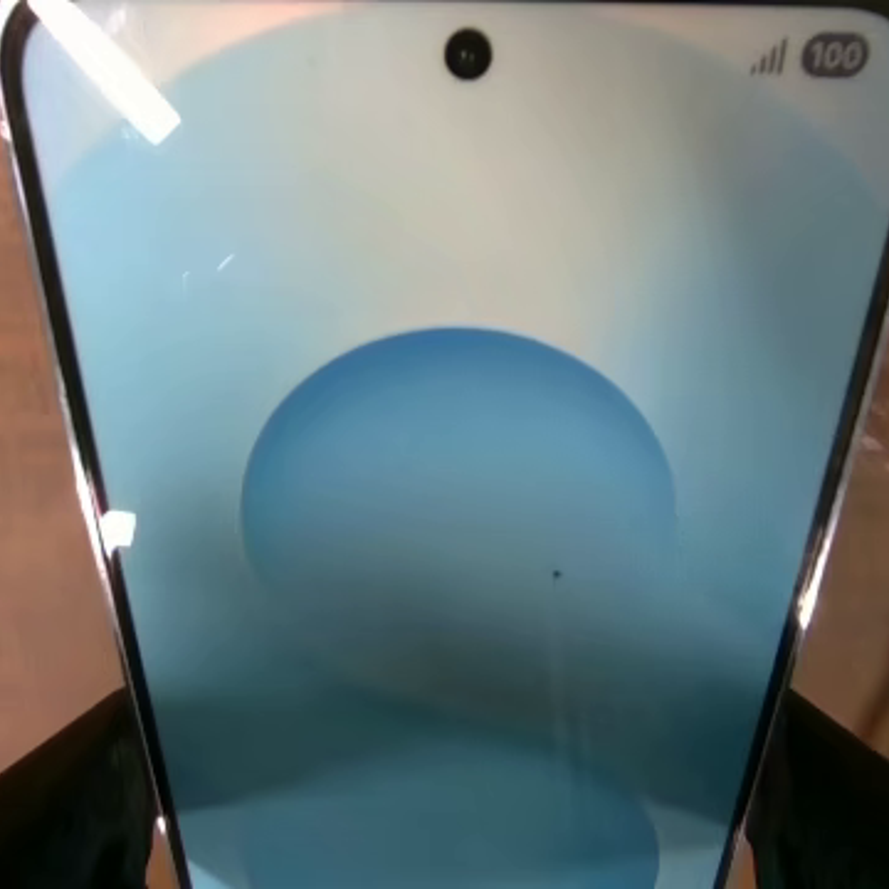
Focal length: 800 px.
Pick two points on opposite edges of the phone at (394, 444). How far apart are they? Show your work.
True span ≈ 7.5 cm
Opposite edges: (75, 444), (848, 444)
Span in pixels = 848 - 75 = 773 px
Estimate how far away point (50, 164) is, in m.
0.067
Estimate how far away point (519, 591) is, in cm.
8.4
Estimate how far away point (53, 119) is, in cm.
6.6
